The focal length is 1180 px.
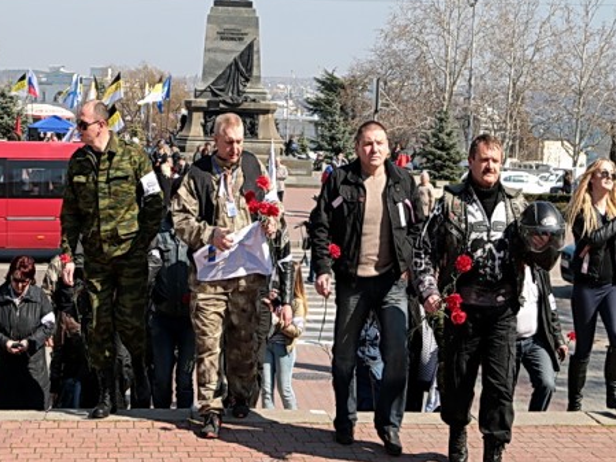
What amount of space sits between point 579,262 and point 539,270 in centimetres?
118

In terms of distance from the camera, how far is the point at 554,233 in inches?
243

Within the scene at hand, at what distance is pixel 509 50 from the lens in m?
58.1

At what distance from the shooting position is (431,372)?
829 centimetres

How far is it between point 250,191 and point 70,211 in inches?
44.8

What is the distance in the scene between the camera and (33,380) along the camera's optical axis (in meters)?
8.39

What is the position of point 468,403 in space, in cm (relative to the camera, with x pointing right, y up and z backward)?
(89, -96, -662)

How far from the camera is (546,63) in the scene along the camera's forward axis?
188 ft

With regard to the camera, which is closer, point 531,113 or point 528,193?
point 528,193

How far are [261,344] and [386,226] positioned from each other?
3.91 ft

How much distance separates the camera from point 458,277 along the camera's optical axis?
6.46m

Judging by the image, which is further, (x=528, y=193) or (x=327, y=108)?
(x=327, y=108)

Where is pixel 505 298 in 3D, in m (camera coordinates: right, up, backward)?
(1.07, -0.36, -6.44)

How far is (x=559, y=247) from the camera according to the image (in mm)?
6172

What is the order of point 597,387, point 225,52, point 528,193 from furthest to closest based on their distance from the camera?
point 528,193 → point 225,52 → point 597,387

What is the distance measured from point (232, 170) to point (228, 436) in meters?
1.61

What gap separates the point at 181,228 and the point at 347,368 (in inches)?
50.7

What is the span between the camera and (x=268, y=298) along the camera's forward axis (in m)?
7.17

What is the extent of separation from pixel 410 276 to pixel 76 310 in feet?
8.12

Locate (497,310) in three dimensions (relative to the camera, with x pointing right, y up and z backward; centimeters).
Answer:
(103, -43, -644)

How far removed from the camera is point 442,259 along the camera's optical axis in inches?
256

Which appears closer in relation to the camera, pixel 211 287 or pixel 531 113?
pixel 211 287

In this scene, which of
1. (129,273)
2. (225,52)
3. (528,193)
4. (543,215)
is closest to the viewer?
(543,215)
